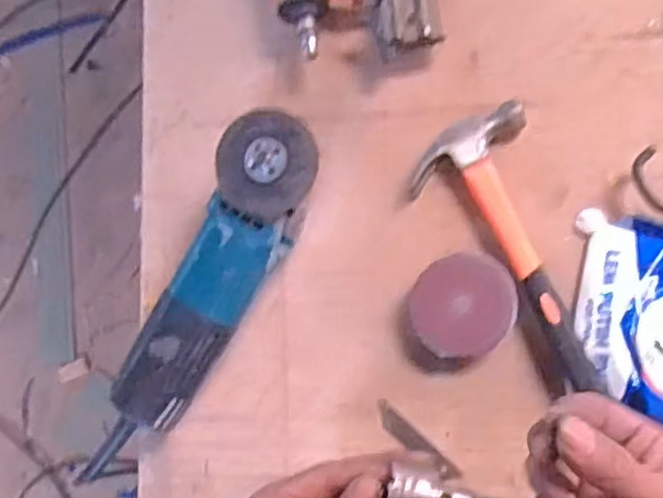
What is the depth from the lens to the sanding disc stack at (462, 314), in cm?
56.9
